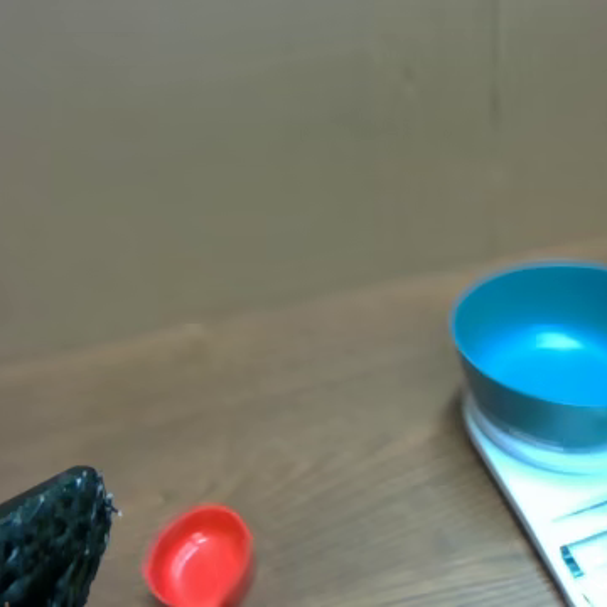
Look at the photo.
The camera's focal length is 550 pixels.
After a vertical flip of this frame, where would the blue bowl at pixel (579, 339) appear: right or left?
right
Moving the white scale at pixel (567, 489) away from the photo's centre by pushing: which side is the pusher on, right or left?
left
